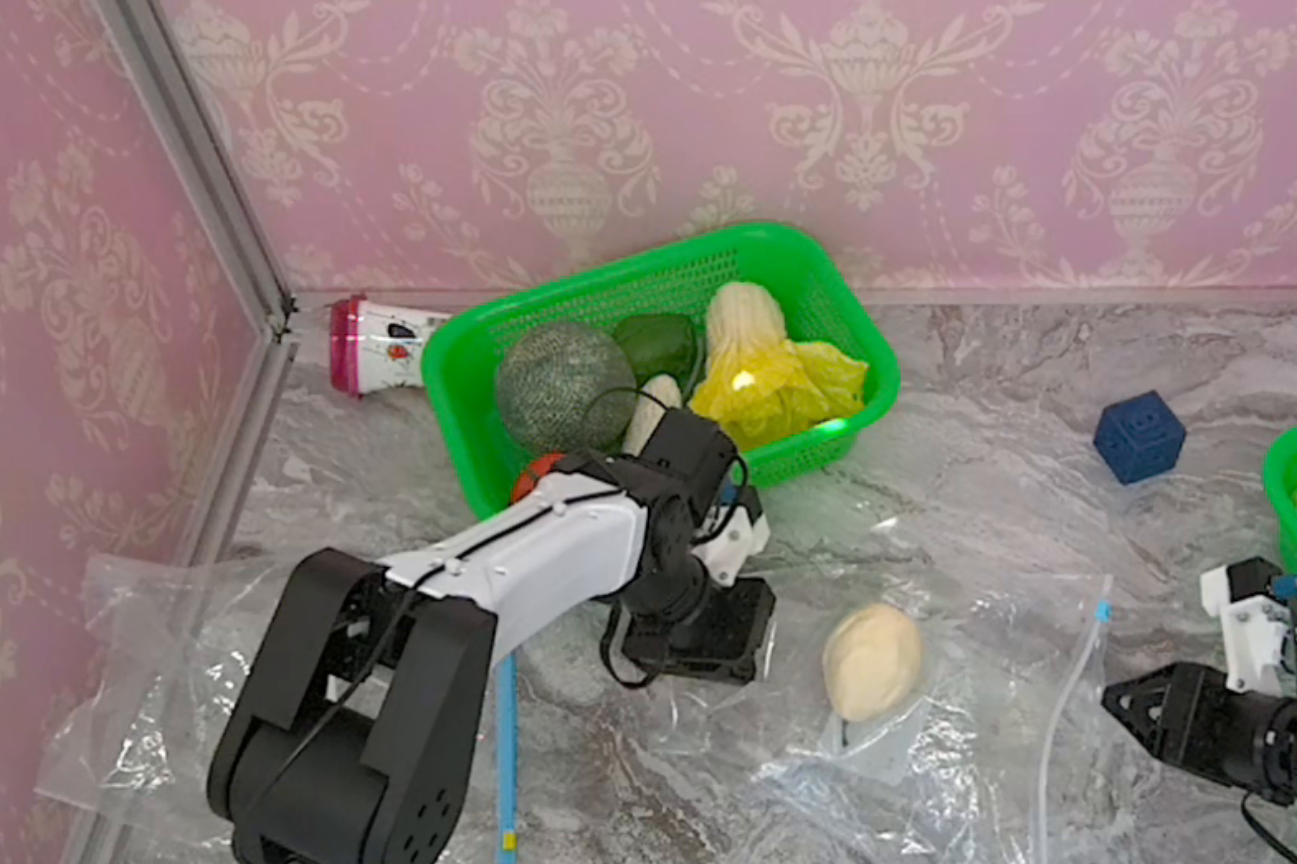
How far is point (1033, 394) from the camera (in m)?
1.155
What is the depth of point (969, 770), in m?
0.847
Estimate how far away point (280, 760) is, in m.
0.515
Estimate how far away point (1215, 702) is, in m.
0.782
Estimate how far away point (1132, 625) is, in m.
0.998
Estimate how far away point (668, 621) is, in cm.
82.0
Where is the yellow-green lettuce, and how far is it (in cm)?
(765, 397), 102.2 cm
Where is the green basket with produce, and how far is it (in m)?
(750, 332), 1.084 m
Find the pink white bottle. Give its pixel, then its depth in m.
(374, 346), 1.094 m
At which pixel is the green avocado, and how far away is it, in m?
(656, 342), 1.114 m
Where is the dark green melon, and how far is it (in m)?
(565, 387), 1.015 m
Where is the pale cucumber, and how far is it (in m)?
(650, 415), 1.075 m
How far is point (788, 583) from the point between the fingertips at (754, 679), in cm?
10.7
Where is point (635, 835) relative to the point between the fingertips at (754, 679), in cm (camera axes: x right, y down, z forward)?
-8.5, 10.3, -4.6
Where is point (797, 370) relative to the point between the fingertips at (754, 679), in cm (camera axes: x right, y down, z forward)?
3.3, -24.0, 12.7
